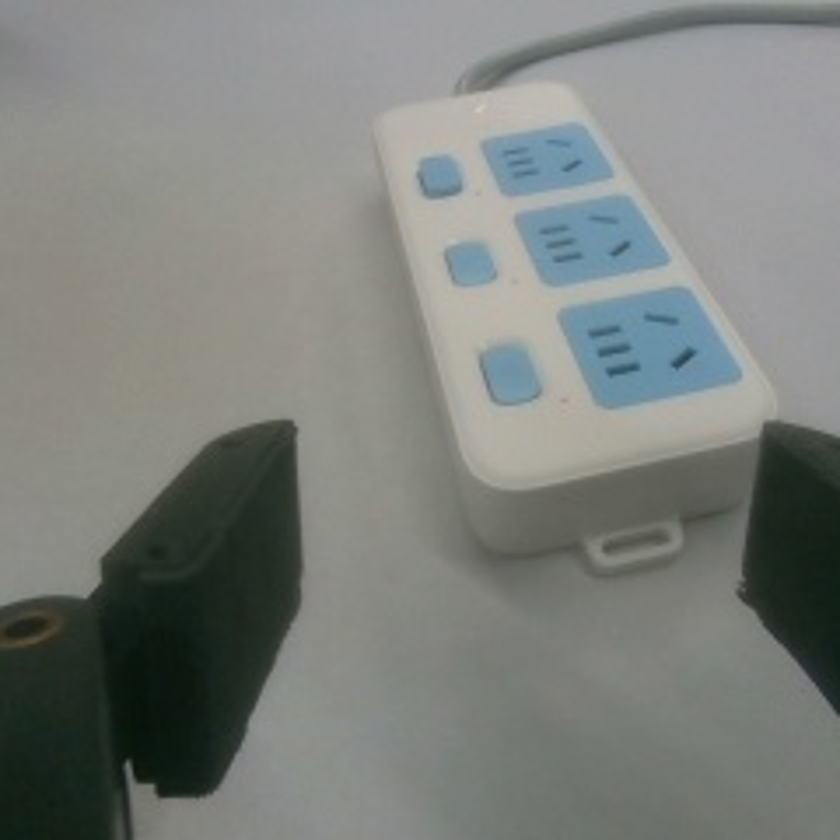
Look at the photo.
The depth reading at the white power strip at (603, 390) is 17.0 centimeters.
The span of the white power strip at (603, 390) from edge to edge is 6.9 centimeters.
